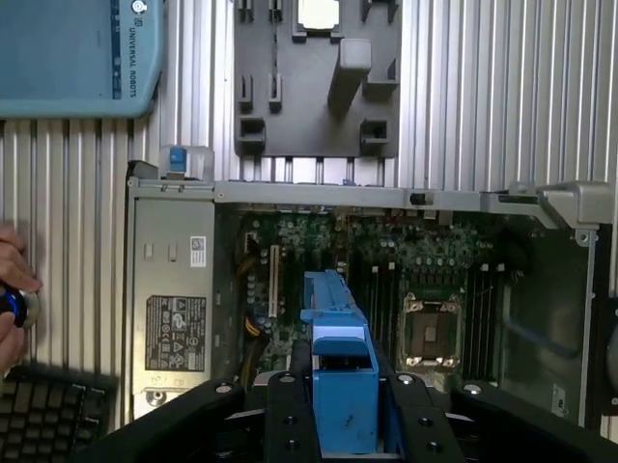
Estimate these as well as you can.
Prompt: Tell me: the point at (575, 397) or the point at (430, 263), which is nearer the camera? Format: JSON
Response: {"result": "point at (575, 397)"}

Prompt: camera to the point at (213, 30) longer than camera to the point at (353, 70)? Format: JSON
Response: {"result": true}

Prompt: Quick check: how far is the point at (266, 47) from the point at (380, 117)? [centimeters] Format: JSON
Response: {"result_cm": 16.6}

